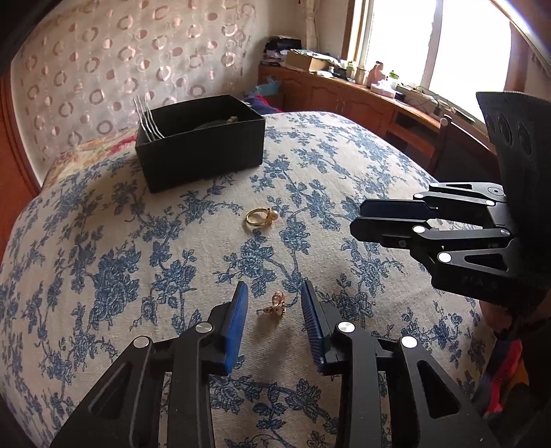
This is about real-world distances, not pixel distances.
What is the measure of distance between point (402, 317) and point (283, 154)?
8.68 inches

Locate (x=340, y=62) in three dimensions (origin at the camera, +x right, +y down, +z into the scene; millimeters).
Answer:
(560, -1467, 1301)

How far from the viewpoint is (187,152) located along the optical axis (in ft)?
0.571

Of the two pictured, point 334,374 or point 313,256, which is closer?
point 334,374

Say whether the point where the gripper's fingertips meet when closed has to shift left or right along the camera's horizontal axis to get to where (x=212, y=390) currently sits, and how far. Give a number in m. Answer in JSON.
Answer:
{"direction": "left", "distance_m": 0.035}

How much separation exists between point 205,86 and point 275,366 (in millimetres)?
2178

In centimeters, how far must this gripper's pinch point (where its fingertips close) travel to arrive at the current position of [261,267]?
2.3

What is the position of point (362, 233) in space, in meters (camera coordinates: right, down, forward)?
(0.059, -0.001, 0.135)

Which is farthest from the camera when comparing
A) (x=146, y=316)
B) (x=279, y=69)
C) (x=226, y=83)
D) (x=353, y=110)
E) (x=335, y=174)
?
(x=226, y=83)

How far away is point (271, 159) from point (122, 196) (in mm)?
177

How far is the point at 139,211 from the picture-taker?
17.2 cm

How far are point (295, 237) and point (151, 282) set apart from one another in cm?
11.6

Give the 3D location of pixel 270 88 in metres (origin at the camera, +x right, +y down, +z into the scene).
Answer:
(-0.041, -1.271, 1.535)

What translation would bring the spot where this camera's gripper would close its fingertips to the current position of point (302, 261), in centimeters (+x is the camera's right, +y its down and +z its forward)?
(2.0, -1.5, 2.4)

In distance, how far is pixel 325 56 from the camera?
1.247m

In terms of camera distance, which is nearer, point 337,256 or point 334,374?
point 334,374

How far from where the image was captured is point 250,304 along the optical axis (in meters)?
0.130

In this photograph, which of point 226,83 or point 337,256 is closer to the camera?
point 337,256

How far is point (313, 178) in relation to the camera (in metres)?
0.223

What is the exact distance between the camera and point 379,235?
128 millimetres

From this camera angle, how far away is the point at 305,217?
0.183 metres

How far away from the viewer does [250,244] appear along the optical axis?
161mm

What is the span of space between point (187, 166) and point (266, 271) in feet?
0.416

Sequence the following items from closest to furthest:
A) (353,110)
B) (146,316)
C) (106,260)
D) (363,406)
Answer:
1. (363,406)
2. (146,316)
3. (106,260)
4. (353,110)

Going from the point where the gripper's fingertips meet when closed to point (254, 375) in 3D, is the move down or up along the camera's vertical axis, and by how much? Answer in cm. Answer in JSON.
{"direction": "down", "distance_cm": 4.5}

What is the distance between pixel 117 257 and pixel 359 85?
5.637 feet

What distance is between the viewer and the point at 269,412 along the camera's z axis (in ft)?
0.284
